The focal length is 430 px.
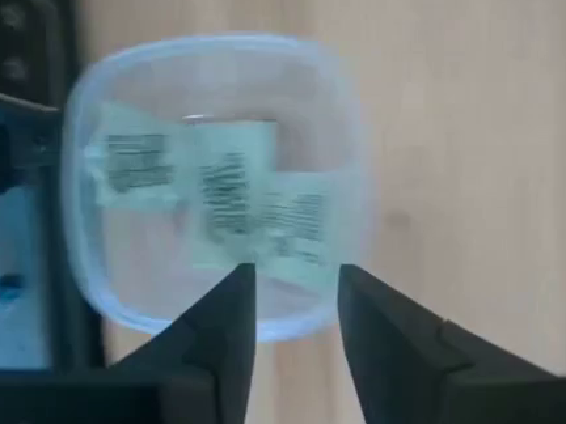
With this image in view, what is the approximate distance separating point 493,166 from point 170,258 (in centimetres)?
12.8

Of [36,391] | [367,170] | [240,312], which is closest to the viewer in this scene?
[36,391]

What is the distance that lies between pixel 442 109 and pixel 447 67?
0.051ft

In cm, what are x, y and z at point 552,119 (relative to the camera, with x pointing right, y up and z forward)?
(10.0, 3.4, 16.3)

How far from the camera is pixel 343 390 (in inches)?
6.60

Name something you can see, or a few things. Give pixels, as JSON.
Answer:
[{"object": "clear bin", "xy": [341, 123]}]

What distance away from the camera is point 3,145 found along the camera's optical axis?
15.4 cm

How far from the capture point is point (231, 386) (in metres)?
0.069

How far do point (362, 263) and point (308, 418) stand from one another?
0.066 meters

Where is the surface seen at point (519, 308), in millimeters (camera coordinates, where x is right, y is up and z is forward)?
(90, -37, 166)

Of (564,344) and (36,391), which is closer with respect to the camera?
(36,391)

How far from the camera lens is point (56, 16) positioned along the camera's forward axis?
0.153 metres

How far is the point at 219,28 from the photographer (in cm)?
16.3

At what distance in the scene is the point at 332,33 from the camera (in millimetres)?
162

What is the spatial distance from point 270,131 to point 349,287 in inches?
2.98

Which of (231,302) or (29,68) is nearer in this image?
(231,302)

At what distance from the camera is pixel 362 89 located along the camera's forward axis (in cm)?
16.3

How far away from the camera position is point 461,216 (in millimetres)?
165
